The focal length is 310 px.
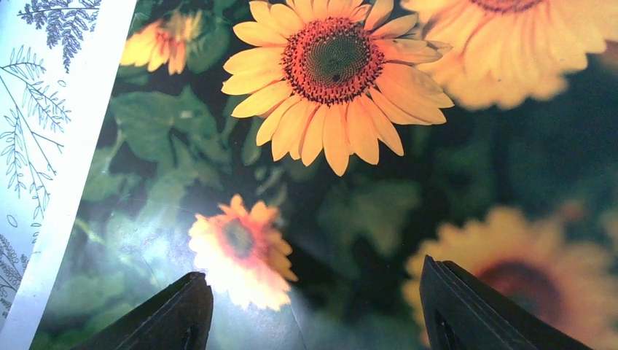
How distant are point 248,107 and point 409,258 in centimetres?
7.4

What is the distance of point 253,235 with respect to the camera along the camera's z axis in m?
0.11

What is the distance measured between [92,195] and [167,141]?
0.05 metres

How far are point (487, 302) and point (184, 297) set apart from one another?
6.9 centimetres

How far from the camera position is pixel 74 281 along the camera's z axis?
0.14 metres

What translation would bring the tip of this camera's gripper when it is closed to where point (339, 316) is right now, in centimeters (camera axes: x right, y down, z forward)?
(0.8, 1.3, 1.0)

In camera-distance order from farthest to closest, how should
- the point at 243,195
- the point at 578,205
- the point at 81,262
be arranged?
the point at 81,262
the point at 243,195
the point at 578,205

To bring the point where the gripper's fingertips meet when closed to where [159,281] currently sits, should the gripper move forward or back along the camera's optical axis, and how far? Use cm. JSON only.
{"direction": "forward", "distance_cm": 3.0}

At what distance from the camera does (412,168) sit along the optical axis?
0.314 ft

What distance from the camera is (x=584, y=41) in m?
0.08

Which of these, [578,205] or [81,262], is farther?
[81,262]

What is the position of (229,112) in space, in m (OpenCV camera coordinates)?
(-0.029, -0.023, 0.112)

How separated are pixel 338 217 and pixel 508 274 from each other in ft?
0.17

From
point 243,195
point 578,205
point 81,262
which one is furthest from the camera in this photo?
point 81,262

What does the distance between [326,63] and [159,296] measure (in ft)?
0.27

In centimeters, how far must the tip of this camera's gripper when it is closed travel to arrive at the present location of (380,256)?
2.3

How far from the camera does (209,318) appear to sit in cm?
9.5

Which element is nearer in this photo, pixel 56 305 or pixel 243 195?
pixel 243 195

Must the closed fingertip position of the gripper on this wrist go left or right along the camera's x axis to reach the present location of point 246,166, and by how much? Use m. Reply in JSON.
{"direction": "left", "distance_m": 0.025}

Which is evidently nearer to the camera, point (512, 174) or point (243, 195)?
point (512, 174)

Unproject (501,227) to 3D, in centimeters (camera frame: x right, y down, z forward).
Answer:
(5.5, 1.4, 9.0)

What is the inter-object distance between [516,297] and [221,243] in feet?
0.32

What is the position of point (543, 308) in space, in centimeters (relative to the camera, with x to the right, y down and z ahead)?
(6.6, 3.7, 8.8)

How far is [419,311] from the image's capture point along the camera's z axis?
98mm

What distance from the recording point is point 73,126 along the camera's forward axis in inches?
5.25

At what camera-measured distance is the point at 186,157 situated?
118 mm

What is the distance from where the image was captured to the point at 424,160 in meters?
0.10
